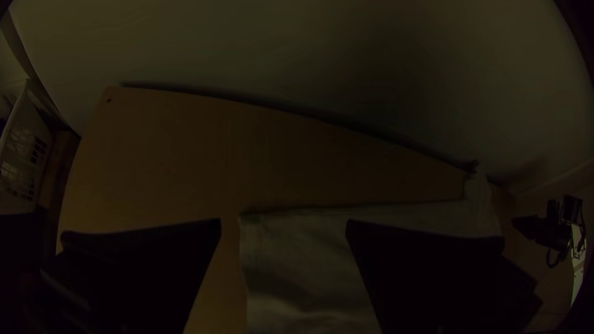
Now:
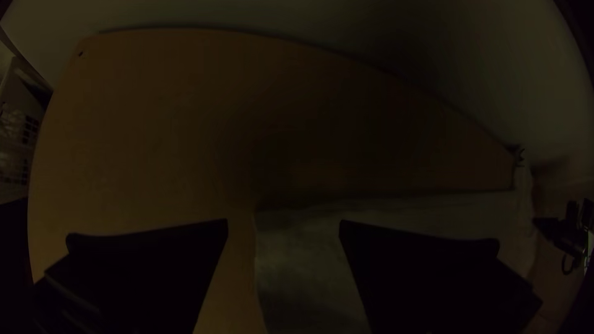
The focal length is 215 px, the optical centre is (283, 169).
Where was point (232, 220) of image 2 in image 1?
[226, 221]
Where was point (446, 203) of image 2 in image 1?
[381, 212]
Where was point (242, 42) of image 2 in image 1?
[230, 108]
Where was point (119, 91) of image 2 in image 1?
[148, 136]
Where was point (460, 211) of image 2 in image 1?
[396, 218]
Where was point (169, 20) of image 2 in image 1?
[178, 84]
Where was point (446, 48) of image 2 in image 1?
[375, 98]
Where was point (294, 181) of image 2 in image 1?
[263, 198]
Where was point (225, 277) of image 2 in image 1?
[221, 257]
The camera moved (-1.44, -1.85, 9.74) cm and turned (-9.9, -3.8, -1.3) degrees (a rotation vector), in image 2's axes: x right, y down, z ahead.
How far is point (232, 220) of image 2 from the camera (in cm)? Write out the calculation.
Same point in image 1: (226, 221)
Lens distortion: small
With the camera's turn undone = (226, 221) rotated by (9.9, 3.8, 1.3) degrees = (242, 181)
Shift in y = 181 − 220 = -39 px
Pixels from centre = 181 − 169 = 12 px
Depth = (focal length × move down − pixels from centre × move ahead) ÷ shift = (215 × (-1.85) − 12 × 9.74) ÷ (-39) = (-397.75 − 116.88) ÷ (-39) = -514.63 ÷ (-39) = 13.2 cm
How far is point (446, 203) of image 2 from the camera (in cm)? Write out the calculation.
Same point in image 1: (381, 212)
Lens distortion: too large to triangulate
Depth by eye ≈ 16.9 cm
